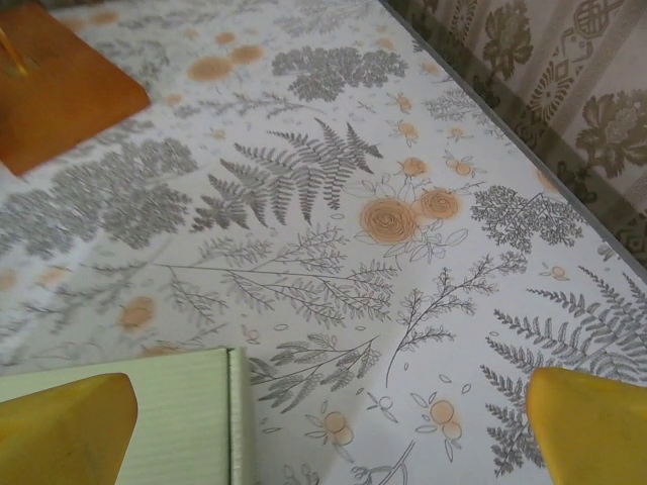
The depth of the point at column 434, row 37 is 47.7 cm.
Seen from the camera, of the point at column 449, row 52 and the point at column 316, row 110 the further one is the point at column 449, row 52.
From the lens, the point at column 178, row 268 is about 25.8 cm away.
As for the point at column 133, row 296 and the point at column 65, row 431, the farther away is the point at column 133, row 296.
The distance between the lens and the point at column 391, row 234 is 27.5 cm.
